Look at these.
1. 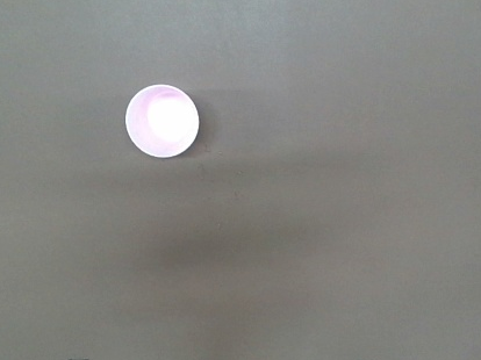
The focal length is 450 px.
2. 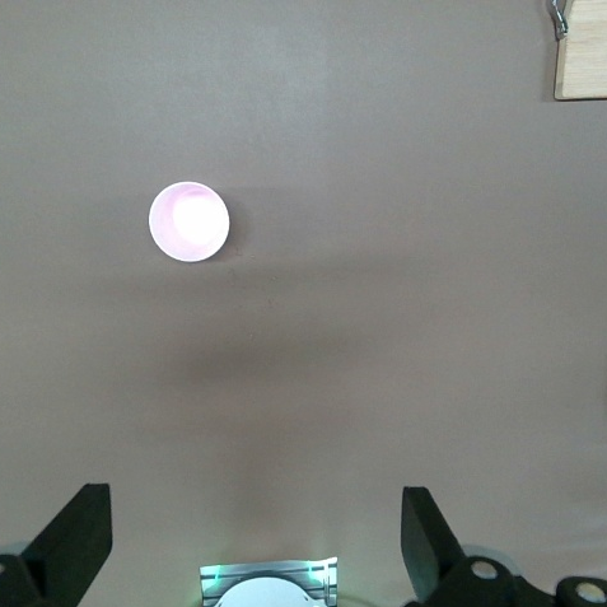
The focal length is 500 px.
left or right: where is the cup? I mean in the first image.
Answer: Left.
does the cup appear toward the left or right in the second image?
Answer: Left.
